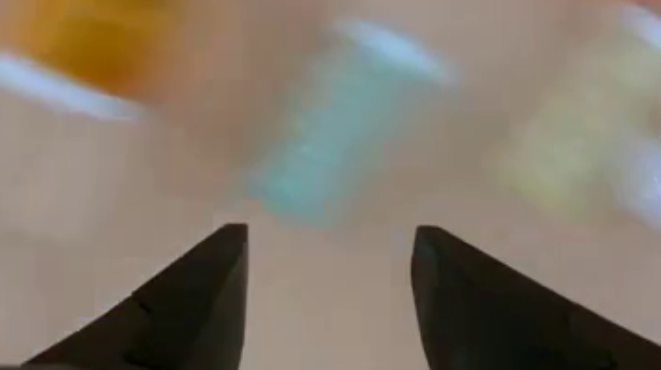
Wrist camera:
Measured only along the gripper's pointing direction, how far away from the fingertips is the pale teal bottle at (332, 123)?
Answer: 8.7 centimeters in the pointing direction.
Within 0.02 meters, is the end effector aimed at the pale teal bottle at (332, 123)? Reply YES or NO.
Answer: YES
